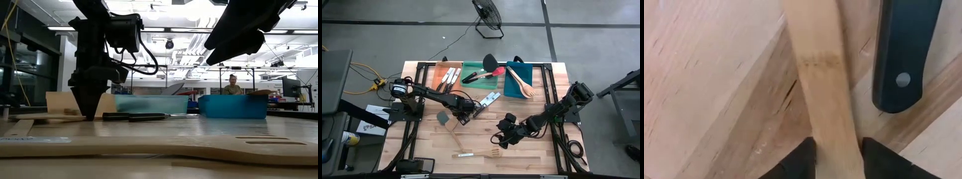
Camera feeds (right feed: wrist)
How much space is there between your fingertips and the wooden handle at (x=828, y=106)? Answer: 2.9cm
